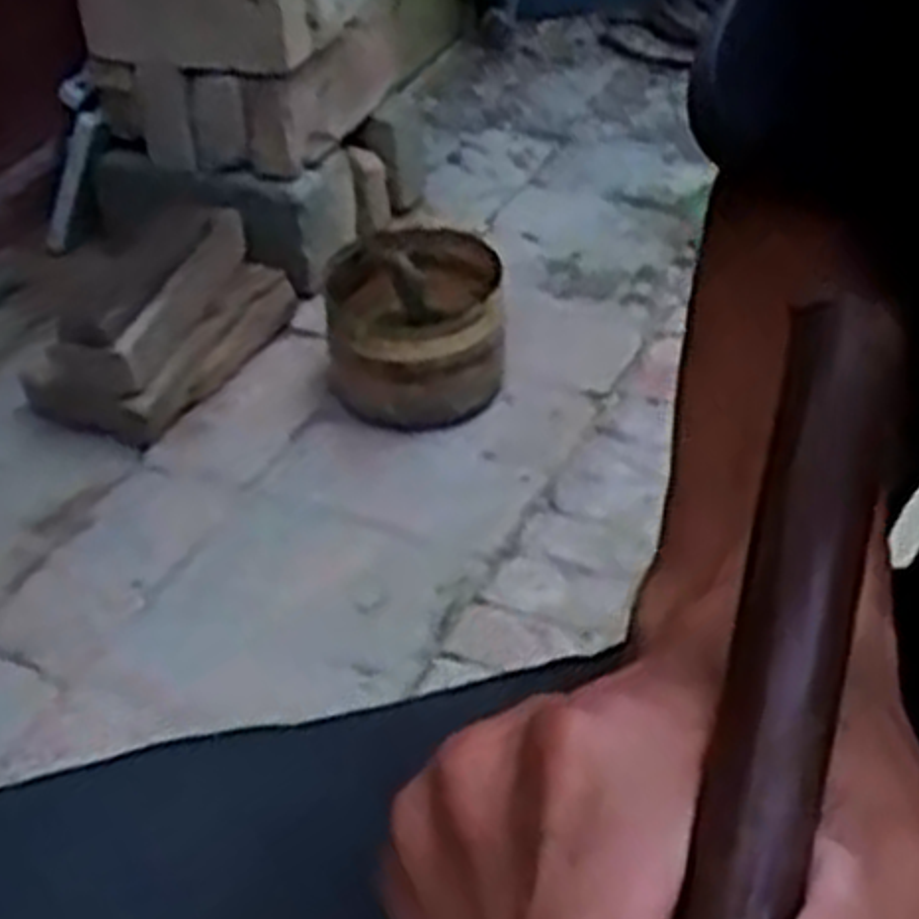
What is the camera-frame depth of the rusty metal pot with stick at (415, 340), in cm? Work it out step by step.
Opposite edges: (414, 225), (414, 431)
Physical size across the view ≈ 18.8 cm
Size in pixels = 431 − 225 = 206 px
Focal length ≈ 1550 px
Depth = focal length × physical size ÷ size in pixels = 1550 × 18.8 ÷ 206 = 141.5 cm
